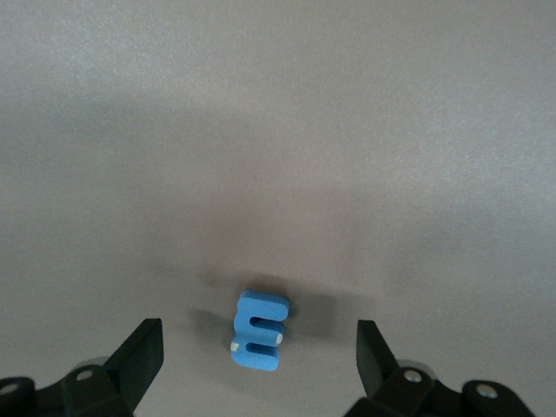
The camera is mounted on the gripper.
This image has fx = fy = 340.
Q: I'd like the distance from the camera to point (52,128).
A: About 15.1 cm
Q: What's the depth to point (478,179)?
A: About 14.6 cm
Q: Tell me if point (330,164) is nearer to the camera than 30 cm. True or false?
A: True
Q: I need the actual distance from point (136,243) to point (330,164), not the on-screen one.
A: About 9.8 cm
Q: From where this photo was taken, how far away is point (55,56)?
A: About 14.5 cm
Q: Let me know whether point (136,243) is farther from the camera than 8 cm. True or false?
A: True
